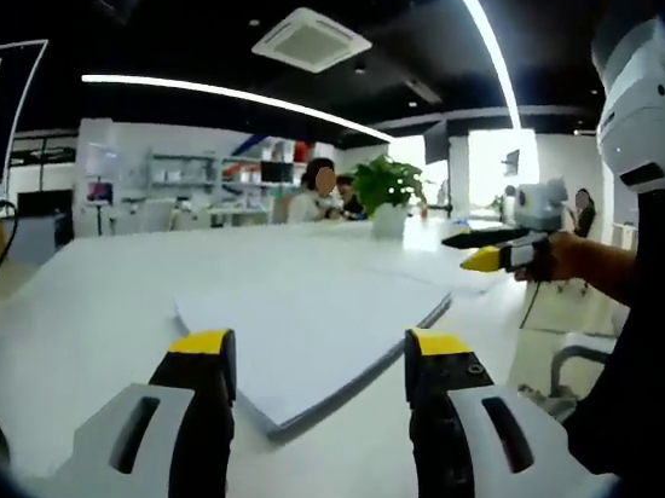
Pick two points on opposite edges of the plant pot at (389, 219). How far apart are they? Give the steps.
Actual size: about 13.0 cm
Opposite edges: (372, 220), (405, 222)
Size in pixels = sqrt((405 - 372)^2 + (222 - 220)^2) = 33 px
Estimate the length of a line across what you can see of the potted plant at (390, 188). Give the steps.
Actual size: about 26.9 cm
Opposite edges: (378, 157), (404, 220)
Size in pixels = sqrt((404 - 378)^2 + (220 - 157)^2) = 68 px
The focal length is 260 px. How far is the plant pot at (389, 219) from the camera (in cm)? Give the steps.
Distance from the camera = focal length * actual size / size in pixels = 260 * 13.0 / 33 = 102.4 cm
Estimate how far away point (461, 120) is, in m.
4.966
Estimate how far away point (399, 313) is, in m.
0.262
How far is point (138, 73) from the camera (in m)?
2.472
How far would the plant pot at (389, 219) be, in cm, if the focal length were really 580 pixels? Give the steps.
Distance from the camera = focal length * actual size / size in pixels = 580 * 13.0 / 33 = 228.5 cm
